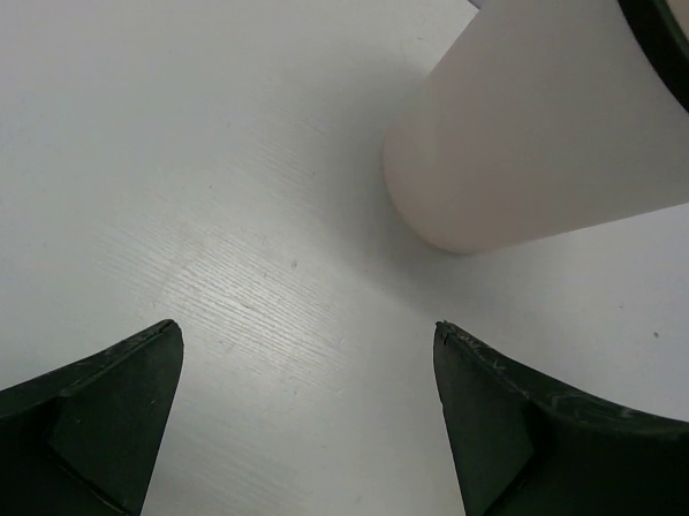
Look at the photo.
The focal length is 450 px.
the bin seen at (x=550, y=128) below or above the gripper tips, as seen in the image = above
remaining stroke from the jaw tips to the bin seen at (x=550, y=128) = 0.13 meters
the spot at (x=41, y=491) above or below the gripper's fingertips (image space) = below
